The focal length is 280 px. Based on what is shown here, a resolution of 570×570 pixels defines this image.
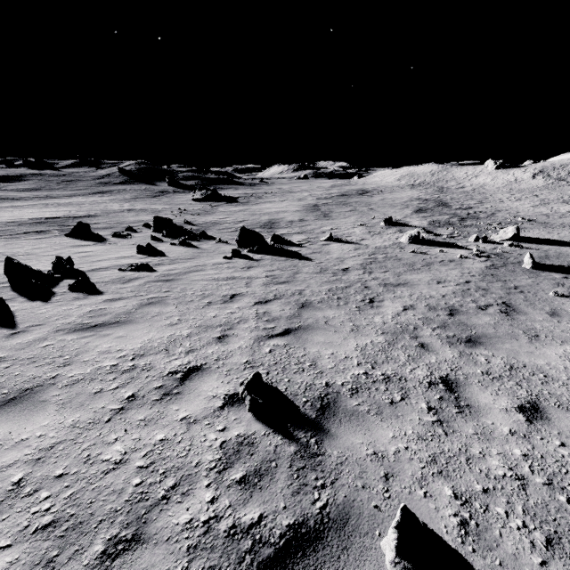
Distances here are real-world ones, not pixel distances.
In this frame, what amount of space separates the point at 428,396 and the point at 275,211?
1359 inches

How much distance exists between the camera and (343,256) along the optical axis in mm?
15352

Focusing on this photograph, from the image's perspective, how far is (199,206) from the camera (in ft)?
149

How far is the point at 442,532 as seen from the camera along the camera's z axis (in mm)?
2414

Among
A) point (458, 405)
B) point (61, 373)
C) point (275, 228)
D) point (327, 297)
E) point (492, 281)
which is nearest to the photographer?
point (458, 405)

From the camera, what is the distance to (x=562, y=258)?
14.7 m

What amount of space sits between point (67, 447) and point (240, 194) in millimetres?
65727

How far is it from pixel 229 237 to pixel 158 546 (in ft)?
65.7

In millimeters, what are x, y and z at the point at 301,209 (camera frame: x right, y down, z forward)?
(2200, -10051, 38062)

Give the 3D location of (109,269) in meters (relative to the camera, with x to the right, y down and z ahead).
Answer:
(-7.27, -0.64, 11.78)

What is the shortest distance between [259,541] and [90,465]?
1842mm

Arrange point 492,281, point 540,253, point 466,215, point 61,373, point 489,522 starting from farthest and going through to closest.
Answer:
point 466,215 → point 540,253 → point 492,281 → point 61,373 → point 489,522

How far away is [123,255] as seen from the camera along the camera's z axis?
15164mm

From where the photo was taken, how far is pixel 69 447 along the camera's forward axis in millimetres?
3037

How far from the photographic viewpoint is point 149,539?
2.22 m

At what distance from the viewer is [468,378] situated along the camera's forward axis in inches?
189

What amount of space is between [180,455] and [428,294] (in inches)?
338

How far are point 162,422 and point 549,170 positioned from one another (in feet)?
264

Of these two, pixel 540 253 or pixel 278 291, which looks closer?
pixel 278 291

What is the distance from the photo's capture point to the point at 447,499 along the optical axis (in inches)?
107

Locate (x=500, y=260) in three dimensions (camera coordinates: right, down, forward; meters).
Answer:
(10.78, -1.23, 14.28)

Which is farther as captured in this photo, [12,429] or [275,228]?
[275,228]

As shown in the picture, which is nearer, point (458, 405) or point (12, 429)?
point (12, 429)
